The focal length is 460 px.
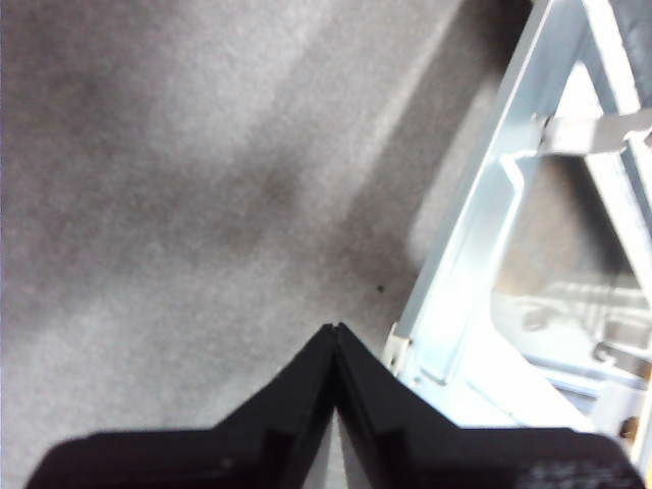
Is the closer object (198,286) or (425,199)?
(198,286)

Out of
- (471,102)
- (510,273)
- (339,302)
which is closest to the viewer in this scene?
(339,302)

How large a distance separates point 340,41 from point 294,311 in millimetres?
100

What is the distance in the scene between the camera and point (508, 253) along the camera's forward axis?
0.263 meters

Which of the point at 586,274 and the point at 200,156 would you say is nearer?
the point at 200,156

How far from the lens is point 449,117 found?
0.215m

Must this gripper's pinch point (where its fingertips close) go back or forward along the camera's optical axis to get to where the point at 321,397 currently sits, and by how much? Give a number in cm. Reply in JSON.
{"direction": "back", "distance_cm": 2.7}

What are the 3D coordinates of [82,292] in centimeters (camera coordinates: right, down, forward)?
(-6.6, 1.3, 12.3)

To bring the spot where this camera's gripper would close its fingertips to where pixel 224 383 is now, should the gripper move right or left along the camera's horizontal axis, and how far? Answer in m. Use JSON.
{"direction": "left", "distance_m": 0.037}

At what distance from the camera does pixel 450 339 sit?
0.133 m

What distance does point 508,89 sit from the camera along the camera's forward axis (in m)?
0.140

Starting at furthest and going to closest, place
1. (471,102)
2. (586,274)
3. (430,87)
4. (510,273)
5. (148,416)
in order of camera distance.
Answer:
(586,274) > (510,273) > (471,102) > (430,87) > (148,416)

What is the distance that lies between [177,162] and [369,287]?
9.4 cm

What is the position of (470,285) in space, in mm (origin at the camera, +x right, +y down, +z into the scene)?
(40, 12, 136)

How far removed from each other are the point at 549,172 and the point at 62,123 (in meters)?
0.260

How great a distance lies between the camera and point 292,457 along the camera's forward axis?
0.236 ft

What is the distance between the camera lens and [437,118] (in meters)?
0.210

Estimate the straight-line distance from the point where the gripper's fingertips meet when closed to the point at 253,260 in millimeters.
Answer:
49

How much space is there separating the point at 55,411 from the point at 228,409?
0.052 m

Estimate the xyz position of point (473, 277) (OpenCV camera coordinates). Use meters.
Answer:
(0.041, 0.010, 0.136)

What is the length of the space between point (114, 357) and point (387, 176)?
121mm

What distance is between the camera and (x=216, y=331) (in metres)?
0.150

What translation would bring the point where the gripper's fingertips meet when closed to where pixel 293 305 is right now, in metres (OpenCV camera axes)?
(-0.015, -0.008, 0.046)

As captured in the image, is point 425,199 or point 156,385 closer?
point 156,385

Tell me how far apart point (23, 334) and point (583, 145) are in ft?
0.525

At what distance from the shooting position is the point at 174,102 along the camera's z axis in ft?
0.434

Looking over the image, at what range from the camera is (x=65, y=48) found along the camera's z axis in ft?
0.373
